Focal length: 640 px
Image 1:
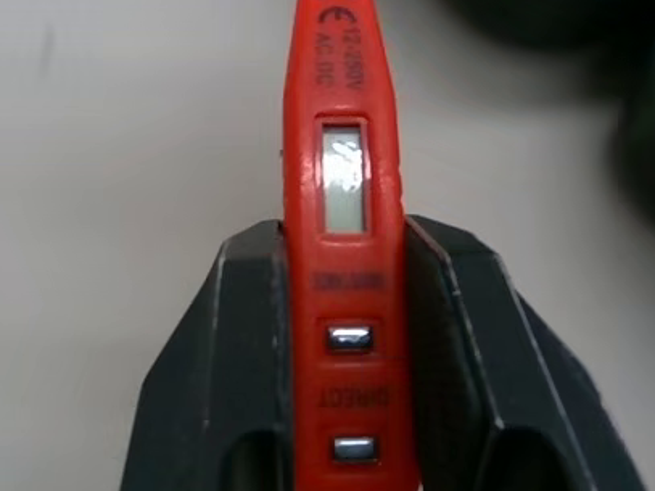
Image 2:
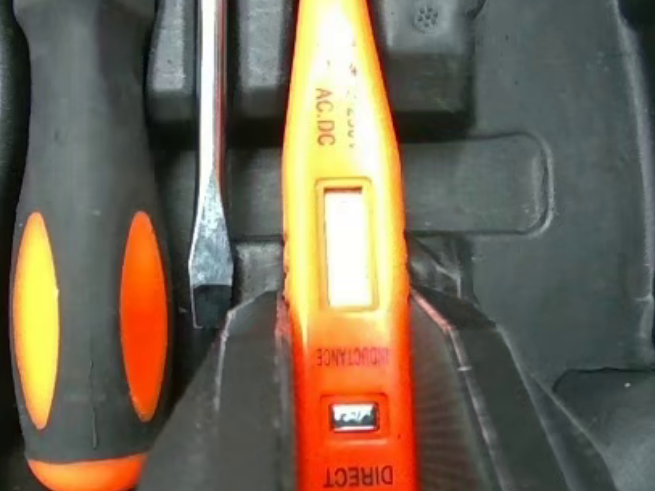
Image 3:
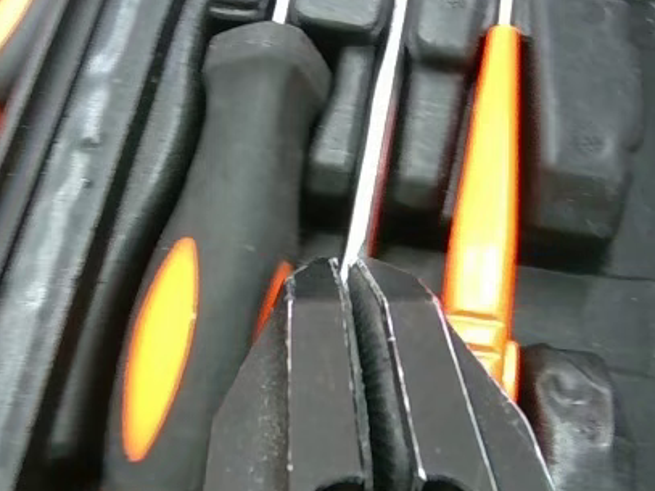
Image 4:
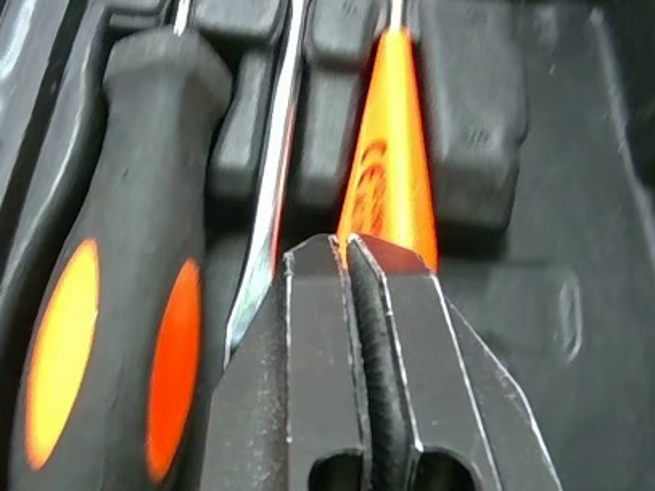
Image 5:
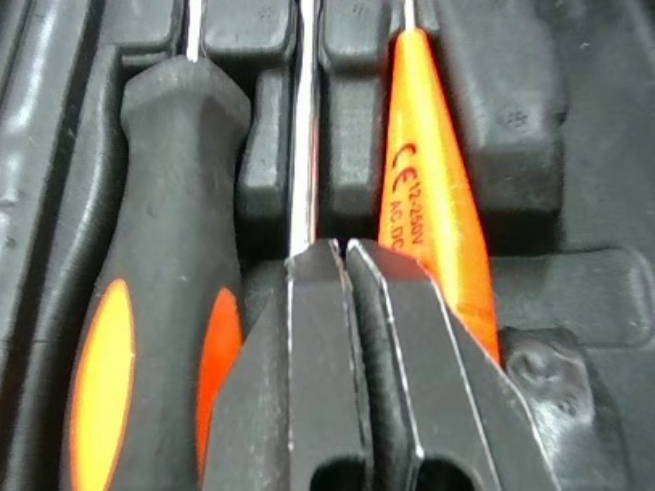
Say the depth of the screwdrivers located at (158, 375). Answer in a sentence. Along the camera's viewing axis, the screwdrivers located at (158, 375) are 8.5 cm out.
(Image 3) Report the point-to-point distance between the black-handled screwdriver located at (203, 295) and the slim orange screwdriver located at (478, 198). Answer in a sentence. A straight line from the black-handled screwdriver located at (203, 295) to the slim orange screwdriver located at (478, 198) would be 5.0 cm long.
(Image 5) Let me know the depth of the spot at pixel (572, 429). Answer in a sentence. The depth of the spot at pixel (572, 429) is 9.7 cm.
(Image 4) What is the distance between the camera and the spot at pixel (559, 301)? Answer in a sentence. The z-distance from the camera to the spot at pixel (559, 301) is 13.3 cm.
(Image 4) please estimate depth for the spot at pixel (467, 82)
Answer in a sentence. The depth at the spot at pixel (467, 82) is 12.7 cm.
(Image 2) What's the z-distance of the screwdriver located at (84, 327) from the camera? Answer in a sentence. The screwdriver located at (84, 327) sits 9.6 cm from the camera.
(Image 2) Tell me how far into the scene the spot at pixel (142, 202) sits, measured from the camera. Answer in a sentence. The spot at pixel (142, 202) lies at roughly 10.4 cm from the camera.
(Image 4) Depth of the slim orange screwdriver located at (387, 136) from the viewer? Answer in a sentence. The camera's distance to the slim orange screwdriver located at (387, 136) comes out to 11.8 cm.
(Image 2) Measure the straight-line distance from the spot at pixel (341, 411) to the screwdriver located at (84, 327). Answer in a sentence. Going straight from the spot at pixel (341, 411) to the screwdriver located at (84, 327) covers 4.2 cm.
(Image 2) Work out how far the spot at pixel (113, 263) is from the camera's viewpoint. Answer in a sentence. The spot at pixel (113, 263) appears at a camera distance of 9.9 cm.
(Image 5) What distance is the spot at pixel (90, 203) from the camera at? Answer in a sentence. The camera's distance to the spot at pixel (90, 203) comes out to 10.5 cm.
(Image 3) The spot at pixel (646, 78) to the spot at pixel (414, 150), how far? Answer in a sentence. A straight line from the spot at pixel (646, 78) to the spot at pixel (414, 150) would be 6.9 cm long.
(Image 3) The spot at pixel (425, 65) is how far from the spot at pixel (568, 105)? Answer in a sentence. The segment joining the spot at pixel (568, 105) and the spot at pixel (425, 65) has a length of 2.8 cm.
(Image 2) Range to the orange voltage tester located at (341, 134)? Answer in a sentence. The distance between the lens and the orange voltage tester located at (341, 134) is 9.8 cm.
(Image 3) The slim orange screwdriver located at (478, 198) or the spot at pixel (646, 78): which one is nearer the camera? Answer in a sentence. Looking at the slim orange screwdriver located at (478, 198) and the spot at pixel (646, 78), the camera sits closer to the slim orange screwdriver located at (478, 198).
